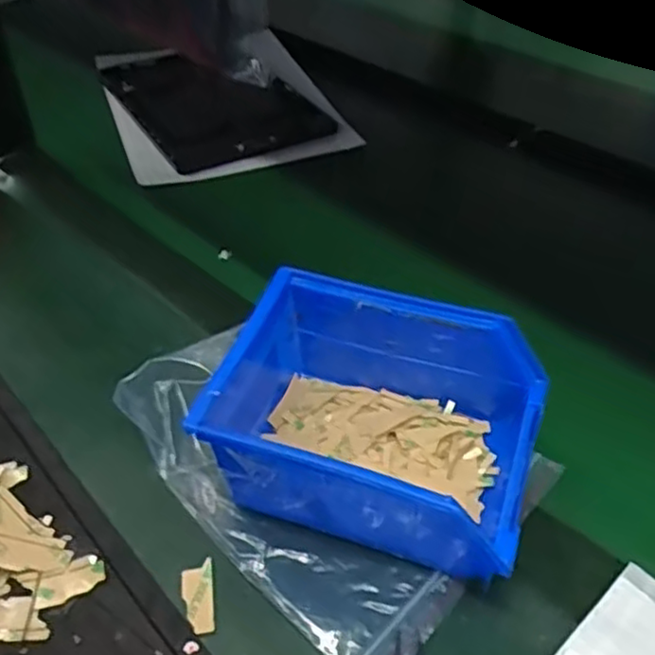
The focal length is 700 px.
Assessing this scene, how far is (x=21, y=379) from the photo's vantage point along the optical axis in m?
0.491

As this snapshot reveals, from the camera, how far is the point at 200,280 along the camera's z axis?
1.642ft

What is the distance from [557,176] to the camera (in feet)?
1.985

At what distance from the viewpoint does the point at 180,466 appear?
37.1 cm

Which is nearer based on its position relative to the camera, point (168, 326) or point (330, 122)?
point (168, 326)

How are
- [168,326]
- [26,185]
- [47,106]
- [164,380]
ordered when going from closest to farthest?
1. [164,380]
2. [168,326]
3. [26,185]
4. [47,106]

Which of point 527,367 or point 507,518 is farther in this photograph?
point 527,367

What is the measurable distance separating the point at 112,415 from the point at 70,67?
1.817 ft

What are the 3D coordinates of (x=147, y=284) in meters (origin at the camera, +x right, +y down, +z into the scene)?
(-0.127, -0.030, 0.489)

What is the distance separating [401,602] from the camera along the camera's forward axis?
30.9cm

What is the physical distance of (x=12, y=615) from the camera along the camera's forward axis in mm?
305

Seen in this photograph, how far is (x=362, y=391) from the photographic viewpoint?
1.267 ft

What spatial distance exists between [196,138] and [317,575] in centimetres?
47.4

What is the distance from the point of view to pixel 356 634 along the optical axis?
0.295m

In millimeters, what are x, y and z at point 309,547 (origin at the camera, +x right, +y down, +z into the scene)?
(-8, 105, 334)

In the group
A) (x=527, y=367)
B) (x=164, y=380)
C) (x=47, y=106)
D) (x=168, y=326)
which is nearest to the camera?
(x=527, y=367)

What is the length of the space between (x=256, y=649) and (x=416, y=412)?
14.2cm

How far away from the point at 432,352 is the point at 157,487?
156mm

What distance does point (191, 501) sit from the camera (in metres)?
0.349

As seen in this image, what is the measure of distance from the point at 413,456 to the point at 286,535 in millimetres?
73

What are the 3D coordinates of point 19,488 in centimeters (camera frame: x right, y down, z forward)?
(-15.8, 8.3, 35.7)

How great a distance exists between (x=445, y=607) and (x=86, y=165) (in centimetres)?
49.2
